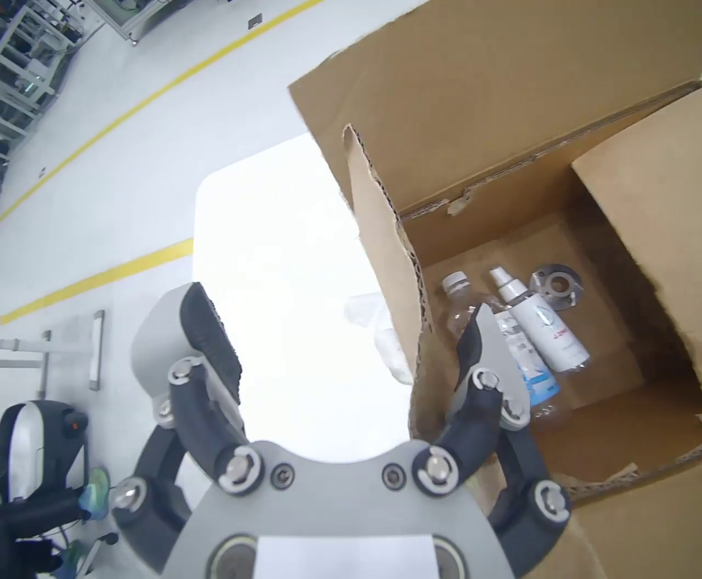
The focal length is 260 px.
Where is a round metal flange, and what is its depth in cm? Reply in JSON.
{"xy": [555, 285], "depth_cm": 29.9}
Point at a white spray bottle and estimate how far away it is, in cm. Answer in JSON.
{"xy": [548, 329], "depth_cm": 26.5}
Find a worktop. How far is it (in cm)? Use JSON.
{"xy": [264, 219], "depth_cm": 48.8}
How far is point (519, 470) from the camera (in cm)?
7.0
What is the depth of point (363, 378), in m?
0.370
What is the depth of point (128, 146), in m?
1.892
